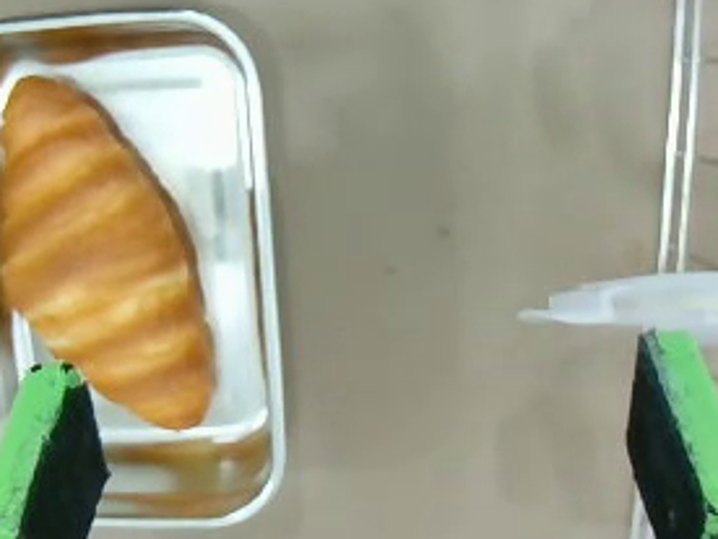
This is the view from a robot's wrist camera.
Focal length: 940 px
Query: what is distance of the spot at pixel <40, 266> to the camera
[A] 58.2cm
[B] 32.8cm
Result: [B]
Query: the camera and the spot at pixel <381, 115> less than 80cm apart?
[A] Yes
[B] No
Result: [A]
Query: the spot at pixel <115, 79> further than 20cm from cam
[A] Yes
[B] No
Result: [A]
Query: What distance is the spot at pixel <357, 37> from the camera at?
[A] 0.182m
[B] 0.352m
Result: [B]
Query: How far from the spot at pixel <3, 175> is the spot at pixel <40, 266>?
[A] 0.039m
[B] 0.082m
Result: [A]
